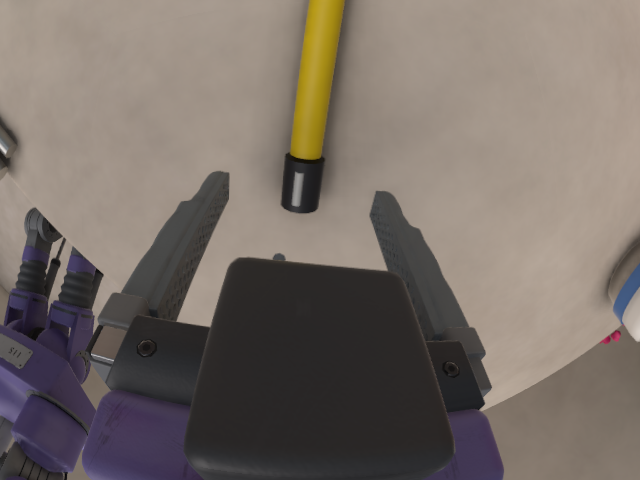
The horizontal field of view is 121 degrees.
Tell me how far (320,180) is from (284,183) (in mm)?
23

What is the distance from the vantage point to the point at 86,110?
0.17 metres

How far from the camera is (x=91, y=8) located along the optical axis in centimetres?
12.2

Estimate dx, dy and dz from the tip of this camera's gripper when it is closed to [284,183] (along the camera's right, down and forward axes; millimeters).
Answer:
(-12, -10, 24)

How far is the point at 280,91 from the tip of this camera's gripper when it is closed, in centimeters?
7.0

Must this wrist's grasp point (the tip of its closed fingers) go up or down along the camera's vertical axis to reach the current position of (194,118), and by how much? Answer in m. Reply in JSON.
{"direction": "up", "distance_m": 0.055}

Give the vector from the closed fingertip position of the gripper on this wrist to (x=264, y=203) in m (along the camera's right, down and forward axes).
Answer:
(-0.031, -0.001, 0.052)

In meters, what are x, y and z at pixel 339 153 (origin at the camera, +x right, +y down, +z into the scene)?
(0.013, -0.059, 0.199)

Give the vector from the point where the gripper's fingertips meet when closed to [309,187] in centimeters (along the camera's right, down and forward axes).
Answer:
(0.4, -0.7, 1.9)

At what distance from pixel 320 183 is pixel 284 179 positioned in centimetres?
2.3

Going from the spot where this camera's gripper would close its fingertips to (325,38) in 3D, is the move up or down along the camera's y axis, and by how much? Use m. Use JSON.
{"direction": "up", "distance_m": 0.083}

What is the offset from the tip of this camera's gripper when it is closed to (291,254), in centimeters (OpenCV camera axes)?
(-1.3, 3.8, 8.0)

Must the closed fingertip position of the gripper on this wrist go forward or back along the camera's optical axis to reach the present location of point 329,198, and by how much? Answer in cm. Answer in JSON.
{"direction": "forward", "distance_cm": 5.2}

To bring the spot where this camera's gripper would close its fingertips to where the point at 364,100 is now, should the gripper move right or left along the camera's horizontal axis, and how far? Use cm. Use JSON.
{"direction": "right", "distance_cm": 3.9}

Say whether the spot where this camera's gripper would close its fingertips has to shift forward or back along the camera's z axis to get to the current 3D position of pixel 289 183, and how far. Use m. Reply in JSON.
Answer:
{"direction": "forward", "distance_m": 0.019}

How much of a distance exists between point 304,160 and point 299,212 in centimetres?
3.4

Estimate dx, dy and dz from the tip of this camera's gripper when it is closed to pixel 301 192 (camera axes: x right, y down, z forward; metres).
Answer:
(-0.001, -0.004, 0.020)

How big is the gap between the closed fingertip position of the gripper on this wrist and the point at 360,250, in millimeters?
97

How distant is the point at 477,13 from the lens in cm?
14.1

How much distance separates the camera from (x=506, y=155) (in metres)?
0.20
